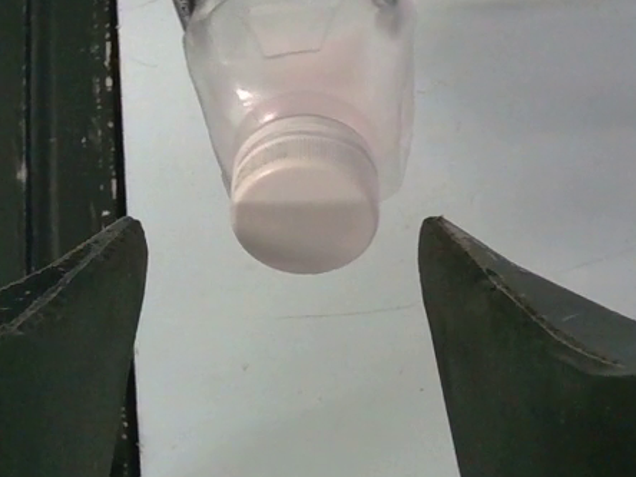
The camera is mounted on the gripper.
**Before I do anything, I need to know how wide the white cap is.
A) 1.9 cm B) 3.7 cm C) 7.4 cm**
B)

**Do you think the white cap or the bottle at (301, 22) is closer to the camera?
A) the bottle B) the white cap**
B)

